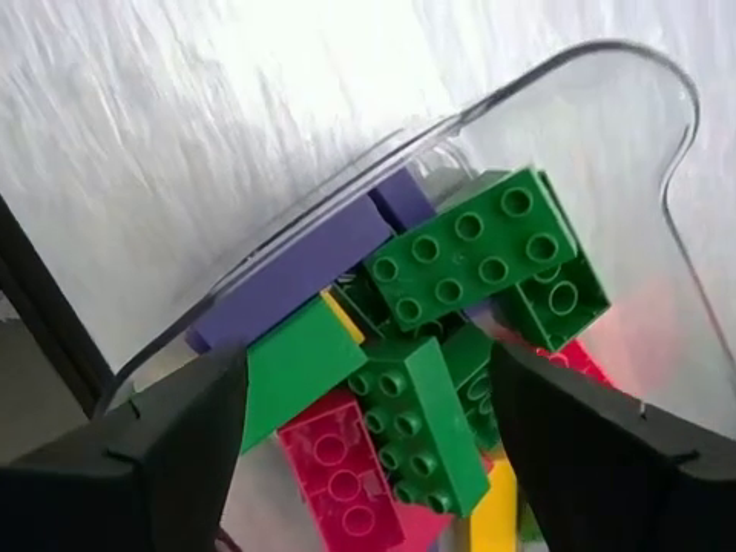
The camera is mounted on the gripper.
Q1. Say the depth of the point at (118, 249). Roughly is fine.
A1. 200 mm

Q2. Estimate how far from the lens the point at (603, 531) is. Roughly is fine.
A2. 77 mm

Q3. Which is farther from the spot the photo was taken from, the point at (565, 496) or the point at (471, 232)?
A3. the point at (471, 232)

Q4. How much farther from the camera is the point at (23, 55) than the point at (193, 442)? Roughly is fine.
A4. 104 mm

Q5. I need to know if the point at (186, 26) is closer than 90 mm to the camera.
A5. nope

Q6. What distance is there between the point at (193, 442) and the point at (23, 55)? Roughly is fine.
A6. 182 mm

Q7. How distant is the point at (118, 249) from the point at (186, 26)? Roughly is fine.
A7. 93 mm

